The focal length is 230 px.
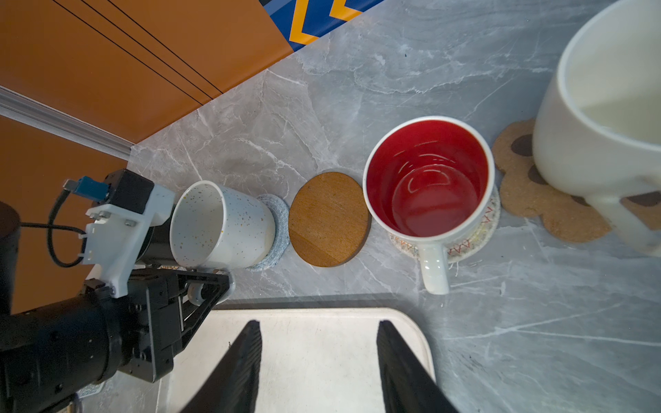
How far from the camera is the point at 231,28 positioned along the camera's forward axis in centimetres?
40.4

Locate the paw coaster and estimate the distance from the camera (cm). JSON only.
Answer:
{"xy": [536, 203], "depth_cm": 18.9}

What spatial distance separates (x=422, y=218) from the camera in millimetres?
227

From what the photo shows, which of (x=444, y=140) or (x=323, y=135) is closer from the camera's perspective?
(x=444, y=140)

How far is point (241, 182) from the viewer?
15.38 inches

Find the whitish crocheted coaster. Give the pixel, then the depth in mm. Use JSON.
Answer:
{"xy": [481, 234], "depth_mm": 202}

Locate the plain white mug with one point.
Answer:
(608, 107)

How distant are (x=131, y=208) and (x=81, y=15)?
426mm

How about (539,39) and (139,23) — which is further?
(139,23)

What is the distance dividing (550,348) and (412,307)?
0.313 feet

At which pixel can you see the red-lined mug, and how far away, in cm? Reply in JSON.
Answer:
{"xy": [427, 186], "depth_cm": 22.9}

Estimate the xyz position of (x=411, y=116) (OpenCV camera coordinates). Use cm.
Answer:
(10.4, -9.2, 27.1)

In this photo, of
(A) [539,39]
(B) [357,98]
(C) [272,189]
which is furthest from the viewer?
(C) [272,189]

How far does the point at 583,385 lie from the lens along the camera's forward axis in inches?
6.20

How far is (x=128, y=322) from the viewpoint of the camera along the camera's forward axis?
0.552 feet

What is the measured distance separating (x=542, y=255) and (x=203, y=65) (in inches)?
23.06

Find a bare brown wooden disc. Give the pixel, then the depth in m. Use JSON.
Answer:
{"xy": [327, 217], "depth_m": 0.277}

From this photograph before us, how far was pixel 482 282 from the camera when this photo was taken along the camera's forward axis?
199 mm

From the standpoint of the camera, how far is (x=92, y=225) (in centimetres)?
18.0

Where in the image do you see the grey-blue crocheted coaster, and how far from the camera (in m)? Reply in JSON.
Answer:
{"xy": [279, 229], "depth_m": 0.313}

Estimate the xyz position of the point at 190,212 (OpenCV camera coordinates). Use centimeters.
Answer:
(-16.1, 1.5, 28.4)

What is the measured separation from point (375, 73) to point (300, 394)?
14.66 inches

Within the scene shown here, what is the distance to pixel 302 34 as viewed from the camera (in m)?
0.416
